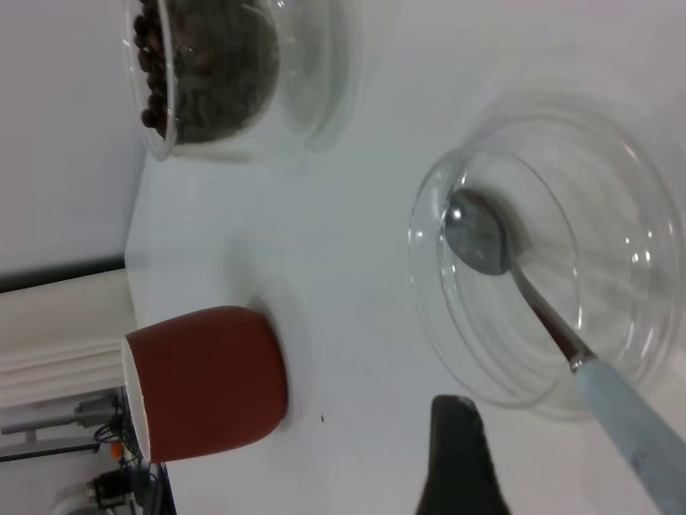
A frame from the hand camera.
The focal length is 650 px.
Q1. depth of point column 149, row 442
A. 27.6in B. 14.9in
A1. B. 14.9in

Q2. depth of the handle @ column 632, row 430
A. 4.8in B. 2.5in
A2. A. 4.8in

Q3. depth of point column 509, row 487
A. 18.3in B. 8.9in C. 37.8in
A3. B. 8.9in

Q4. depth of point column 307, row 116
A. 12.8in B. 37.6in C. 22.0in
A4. A. 12.8in

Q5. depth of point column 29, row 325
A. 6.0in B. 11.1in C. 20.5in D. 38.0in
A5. D. 38.0in

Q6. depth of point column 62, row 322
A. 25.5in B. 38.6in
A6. B. 38.6in

